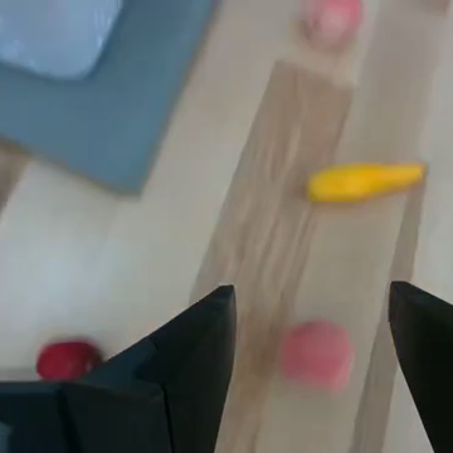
<question>Are the robot's fingers to the right of the cherry?</question>
<answer>Yes.</answer>
<question>With the pink fruit at (315, 352) as reference, answer right or left: where is the cherry in the image?</question>
<answer>left</answer>
